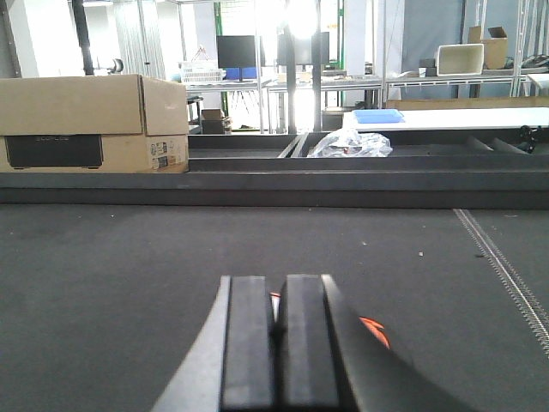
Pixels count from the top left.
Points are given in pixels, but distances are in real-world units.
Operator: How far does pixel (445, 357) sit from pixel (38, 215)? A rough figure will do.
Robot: 89 centimeters
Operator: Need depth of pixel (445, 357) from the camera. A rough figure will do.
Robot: 47 centimeters
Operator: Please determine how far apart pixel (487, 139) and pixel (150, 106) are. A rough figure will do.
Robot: 147 centimeters
